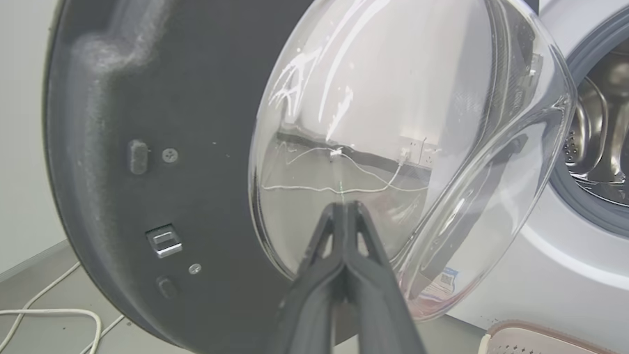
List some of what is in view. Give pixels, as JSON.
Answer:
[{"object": "open washing machine door", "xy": [127, 86]}]

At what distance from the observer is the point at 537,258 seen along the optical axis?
0.520 meters

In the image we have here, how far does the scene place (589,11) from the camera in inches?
14.99

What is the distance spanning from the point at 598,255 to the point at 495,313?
0.706 feet

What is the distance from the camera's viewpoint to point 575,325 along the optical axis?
531 mm

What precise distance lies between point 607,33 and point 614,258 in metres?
0.337

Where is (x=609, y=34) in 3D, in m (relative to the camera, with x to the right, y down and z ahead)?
(0.364, -0.179, 0.377)

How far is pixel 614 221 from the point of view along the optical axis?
0.451 metres

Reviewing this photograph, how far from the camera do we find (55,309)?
0.786 meters

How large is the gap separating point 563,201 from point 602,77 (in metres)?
0.397

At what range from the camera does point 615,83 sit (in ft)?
2.165

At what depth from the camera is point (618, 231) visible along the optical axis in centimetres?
45.1

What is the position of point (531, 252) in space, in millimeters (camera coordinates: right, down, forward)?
(358, 126, 522)

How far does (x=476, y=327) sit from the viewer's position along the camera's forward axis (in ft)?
2.192
